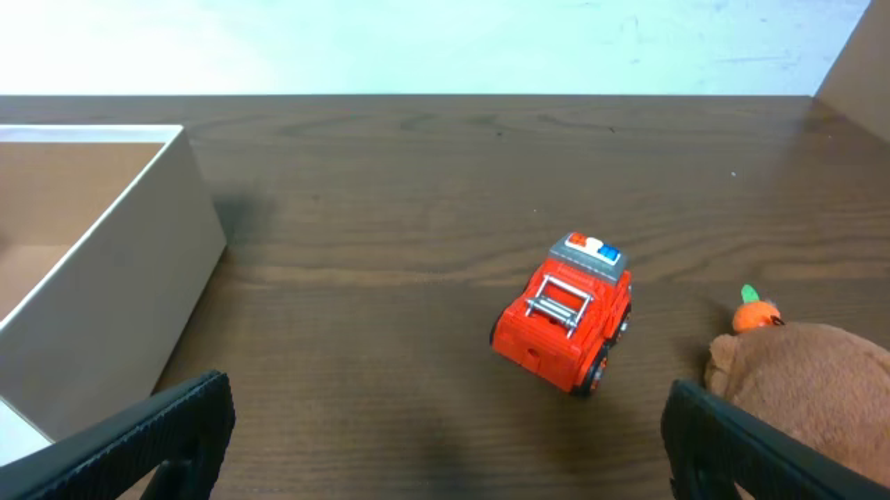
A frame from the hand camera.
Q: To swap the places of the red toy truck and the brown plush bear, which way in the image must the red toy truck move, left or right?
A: right
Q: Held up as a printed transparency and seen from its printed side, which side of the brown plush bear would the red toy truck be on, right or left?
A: left
